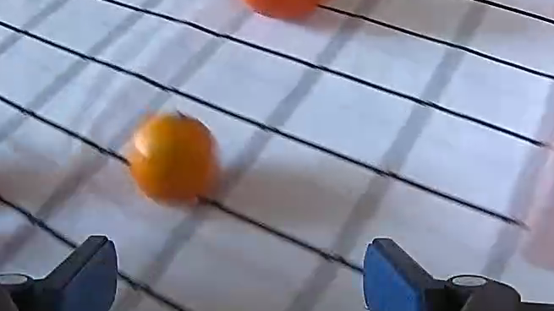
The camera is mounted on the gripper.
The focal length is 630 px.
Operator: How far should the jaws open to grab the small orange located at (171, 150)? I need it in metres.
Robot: 0.03 metres.
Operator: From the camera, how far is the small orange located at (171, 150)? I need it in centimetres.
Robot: 20 centimetres.
